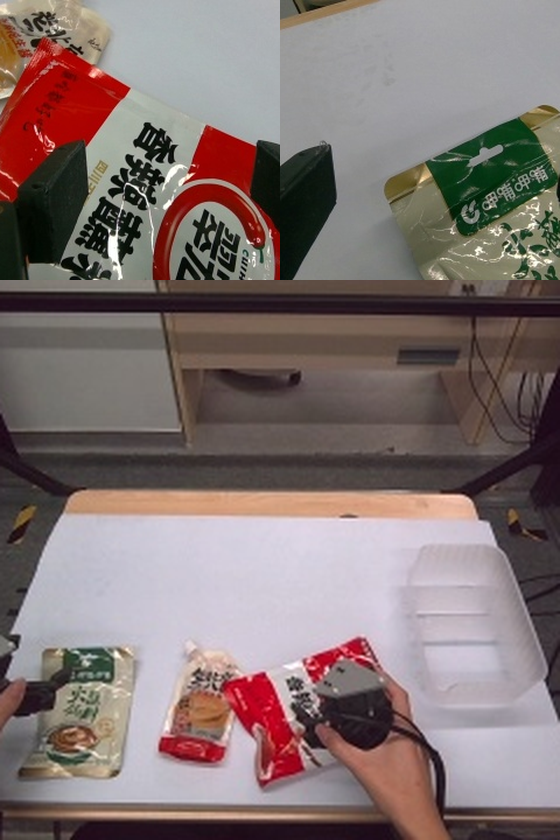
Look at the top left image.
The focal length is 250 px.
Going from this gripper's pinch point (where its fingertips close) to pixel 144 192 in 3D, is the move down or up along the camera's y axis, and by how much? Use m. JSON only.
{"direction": "down", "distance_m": 0.022}

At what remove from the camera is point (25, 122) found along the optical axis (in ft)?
0.422

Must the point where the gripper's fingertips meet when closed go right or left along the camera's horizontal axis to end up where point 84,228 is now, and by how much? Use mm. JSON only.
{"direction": "left", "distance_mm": 38}

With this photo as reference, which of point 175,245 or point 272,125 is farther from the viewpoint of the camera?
point 272,125

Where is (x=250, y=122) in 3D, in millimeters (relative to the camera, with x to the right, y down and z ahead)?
(81, -13, 184)

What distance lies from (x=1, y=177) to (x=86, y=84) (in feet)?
0.246

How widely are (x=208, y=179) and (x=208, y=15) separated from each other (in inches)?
7.26

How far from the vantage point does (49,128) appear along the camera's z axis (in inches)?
5.17

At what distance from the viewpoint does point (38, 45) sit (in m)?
0.170

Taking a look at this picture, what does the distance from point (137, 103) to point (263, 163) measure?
0.327 feet

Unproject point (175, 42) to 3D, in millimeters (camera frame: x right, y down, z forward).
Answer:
(32, -86, 223)

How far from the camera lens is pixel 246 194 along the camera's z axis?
150 mm

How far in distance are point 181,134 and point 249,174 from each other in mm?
49

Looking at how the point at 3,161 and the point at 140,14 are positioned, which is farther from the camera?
the point at 140,14

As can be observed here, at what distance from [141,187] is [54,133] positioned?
5.4cm

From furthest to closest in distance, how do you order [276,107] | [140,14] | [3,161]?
[140,14] → [276,107] → [3,161]

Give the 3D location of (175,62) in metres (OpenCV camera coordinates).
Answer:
(0.030, -0.064, 0.209)

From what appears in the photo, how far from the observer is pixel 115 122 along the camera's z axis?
150 millimetres

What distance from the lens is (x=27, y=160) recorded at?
0.393ft

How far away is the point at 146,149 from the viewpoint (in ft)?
0.492

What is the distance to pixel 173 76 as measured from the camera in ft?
0.653

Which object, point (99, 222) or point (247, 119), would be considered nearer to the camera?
point (99, 222)

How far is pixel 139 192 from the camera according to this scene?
137mm

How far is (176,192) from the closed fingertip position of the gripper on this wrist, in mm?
39

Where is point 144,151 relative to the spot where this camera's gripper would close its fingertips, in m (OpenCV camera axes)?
(-0.010, 0.000, 0.037)

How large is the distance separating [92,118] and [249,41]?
7.22 inches

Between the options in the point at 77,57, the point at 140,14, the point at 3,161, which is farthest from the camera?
the point at 140,14
